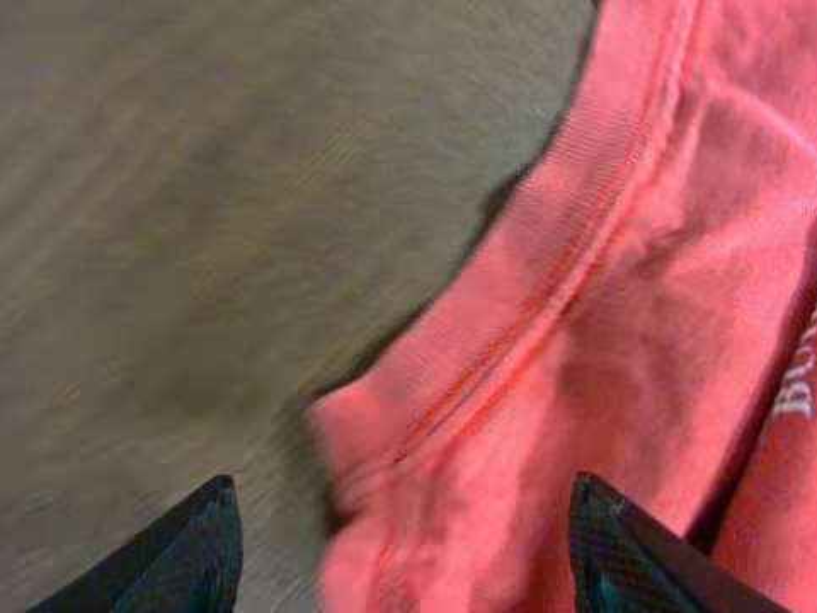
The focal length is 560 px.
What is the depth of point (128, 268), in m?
0.118
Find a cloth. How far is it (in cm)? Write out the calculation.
Location: (594, 356)
Endpoints: (506, 211), (769, 402)
Apparent span = √((769 - 506)² + (402 - 211)²) = 325 px
Physical span ≈ 7.9 cm
Depth = focal length · physical span / apparent span = 560 · 7.9 / 325 = 13.6 cm
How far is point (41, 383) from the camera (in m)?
0.115
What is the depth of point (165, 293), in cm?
11.9
